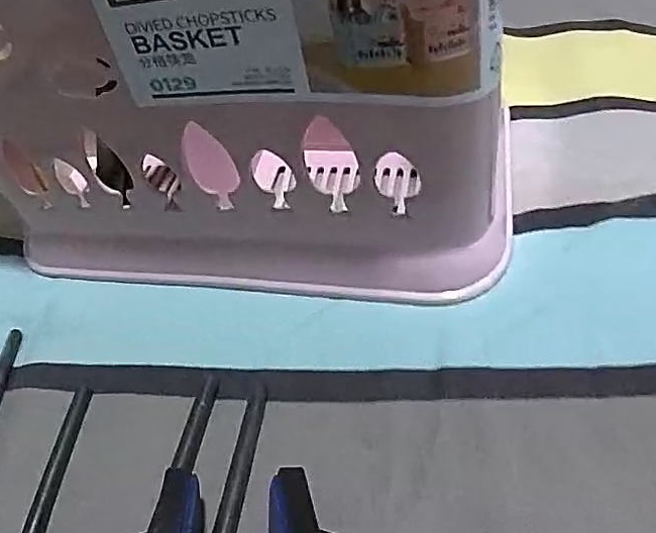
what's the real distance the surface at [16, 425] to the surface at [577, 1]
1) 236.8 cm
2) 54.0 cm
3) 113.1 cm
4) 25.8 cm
4)
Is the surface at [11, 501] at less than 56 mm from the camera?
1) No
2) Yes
1)
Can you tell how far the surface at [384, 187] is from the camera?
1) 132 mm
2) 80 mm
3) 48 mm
1)
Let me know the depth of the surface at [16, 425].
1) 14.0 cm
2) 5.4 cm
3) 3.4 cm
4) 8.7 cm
1)
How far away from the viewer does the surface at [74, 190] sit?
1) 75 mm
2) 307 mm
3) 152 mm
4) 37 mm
3)
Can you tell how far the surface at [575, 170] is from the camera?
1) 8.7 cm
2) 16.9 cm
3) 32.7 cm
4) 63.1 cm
2)
